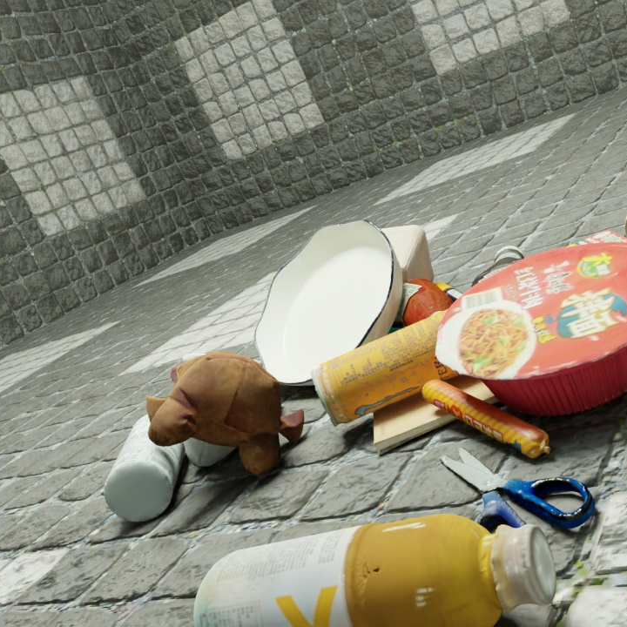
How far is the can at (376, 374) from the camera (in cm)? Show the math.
Opposite edges: (312, 373), (445, 313)
True size: about 12.9 cm
Size in pixels = sqrt((445 - 312)^2 + (373 - 313)^2) = 146 px
Focal length: about 800 px
Depth = focal length * true size / size in pixels = 800 * 12.9 / 146 = 70.7 cm
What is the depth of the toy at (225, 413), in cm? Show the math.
Opposite edges: (149, 397), (296, 442)
True size: about 14.7 cm
Size in pixels = sqrt((296 - 149)^2 + (442 - 397)^2) = 154 px
Depth = focal length * true size / size in pixels = 800 * 14.7 / 154 = 76.4 cm
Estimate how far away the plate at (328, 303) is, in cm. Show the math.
Opposite edges: (255, 345), (394, 253)
True size: about 18.9 cm
Size in pixels = sqrt((394 - 255)^2 + (345 - 253)^2) = 167 px
Depth = focal length * true size / size in pixels = 800 * 18.9 / 167 = 90.5 cm
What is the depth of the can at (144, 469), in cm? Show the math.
Opposite edges: (149, 420), (107, 505)
True size: about 9.1 cm
Size in pixels = sqrt((149 - 107)^2 + (505 - 420)^2) = 95 px
Depth = focal length * true size / size in pixels = 800 * 9.1 / 95 = 76.6 cm
